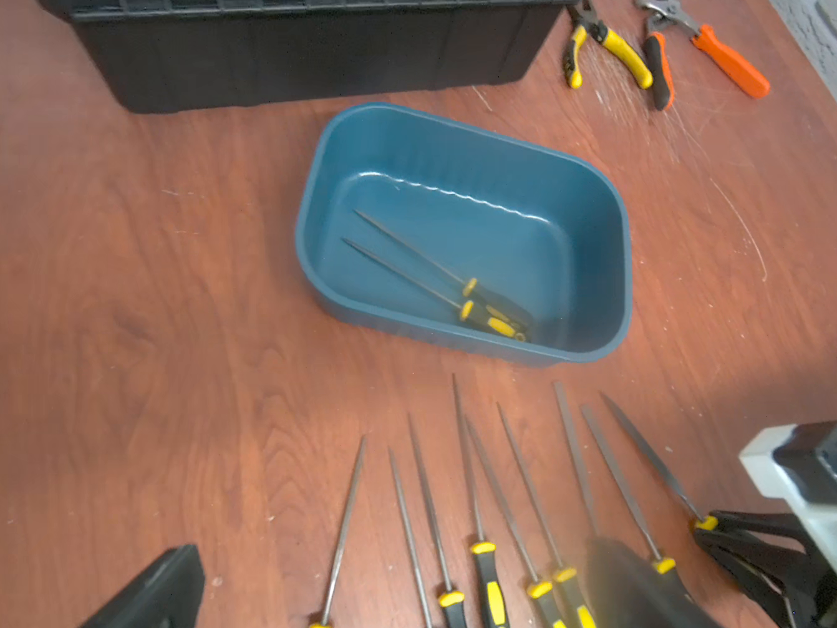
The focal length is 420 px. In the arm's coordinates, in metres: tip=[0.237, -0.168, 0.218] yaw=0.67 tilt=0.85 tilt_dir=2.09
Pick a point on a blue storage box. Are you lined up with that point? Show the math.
Blue storage box: pixel (504, 209)
Going straight down, the gripper lands at: (348, 510)
Offset right in the picture ≈ 0.133 m
Offset up in the picture ≈ 0.238 m
Picture right, in the arm's axes = (cos(yaw), sin(yaw)) = (cos(0.67), sin(0.67)) = (0.784, 0.621)
Picture up, in the arm's axes = (-sin(yaw), cos(yaw)) = (-0.621, 0.784)
Move = offset right × picture right + offset up × picture up = 0.133 × (0.784, 0.621) + 0.238 × (-0.621, 0.784) = (-0.044, 0.269) m
Target = tip + move = (0.237, -0.168) + (-0.044, 0.269) = (0.193, 0.101) m
Length of the move = √((-0.044)² + 0.269²) = 0.273 m
Lined up (within 0.02 m)? 0.273 ≥ 0.02, so no
